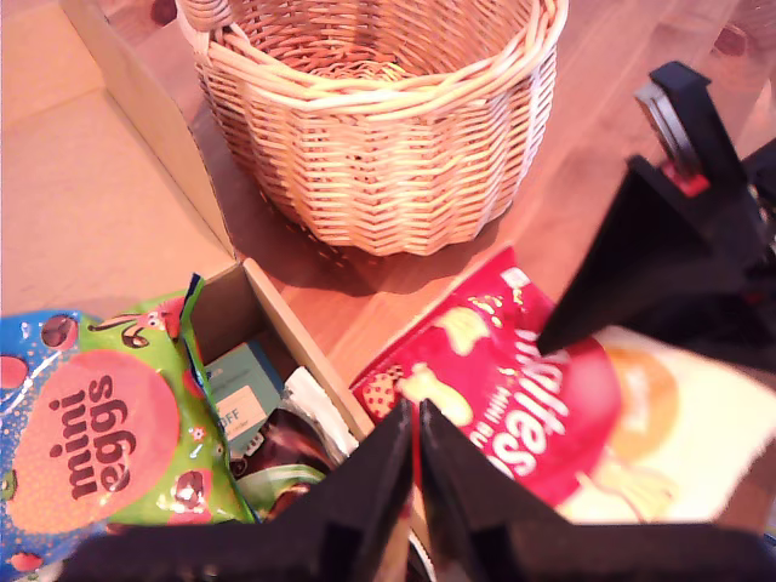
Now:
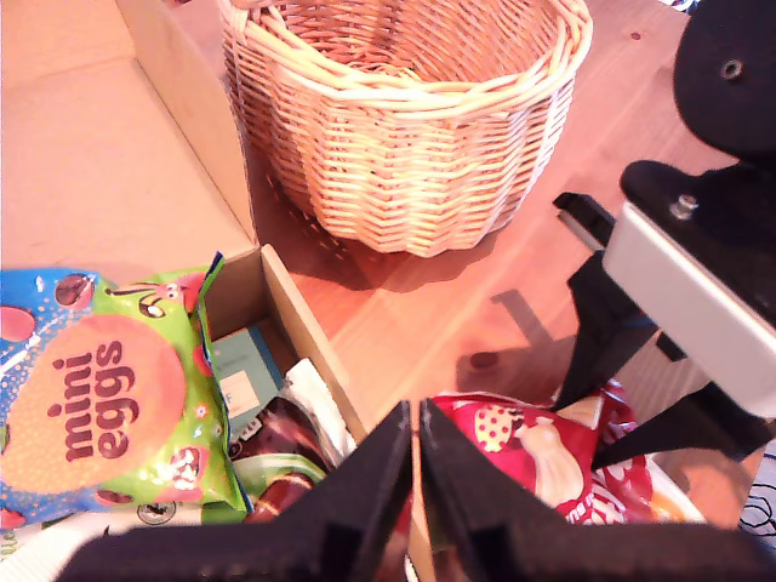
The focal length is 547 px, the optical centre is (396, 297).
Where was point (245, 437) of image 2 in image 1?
[249, 452]
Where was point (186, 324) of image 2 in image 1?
[171, 350]
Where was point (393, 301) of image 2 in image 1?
[395, 301]
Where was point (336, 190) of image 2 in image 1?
[323, 201]
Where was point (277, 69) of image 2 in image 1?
[245, 87]
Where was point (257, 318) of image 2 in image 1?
[254, 331]
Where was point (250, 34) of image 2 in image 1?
[214, 55]
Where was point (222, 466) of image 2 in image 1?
[228, 485]
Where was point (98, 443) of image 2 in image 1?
[101, 477]
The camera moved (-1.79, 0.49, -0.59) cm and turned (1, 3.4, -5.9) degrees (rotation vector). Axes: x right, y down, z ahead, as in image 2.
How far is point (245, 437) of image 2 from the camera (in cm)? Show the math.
In image 1: (249, 452)
Lens distortion: small
Corrected for the turn = (249, 452) rotated by (-1, -3.4, 5.9) degrees = (197, 447)
Disparity in x = 197 - 245 = -48 px
Pixels from centre = 197 - 396 = -199 px
Depth = (focal length × move right - pixels from centre × move ahead) / disparity = (547 × (-1.79) - (-199) × (-0.59)) / (-48) = (-979.13 - 117.41) / (-48) = -1096.54 / (-48) = 22.8 cm
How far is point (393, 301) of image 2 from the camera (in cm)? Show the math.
In image 1: (395, 301)
Lens distortion: small
Corrected for the turn = (395, 301) rotated by (-1, -3.4, 5.9) degrees = (362, 309)
Disparity in x = 362 - 393 = -31 px
Pixels from centre = 362 - 396 = -34 px
Depth = (focal length × move right - pixels from centre × move ahead) / disparity = (547 × (-1.79) - (-34) × (-0.59)) / (-31) = (-979.13 - 20.06) / (-31) = -999.19 / (-31) = 32.2 cm
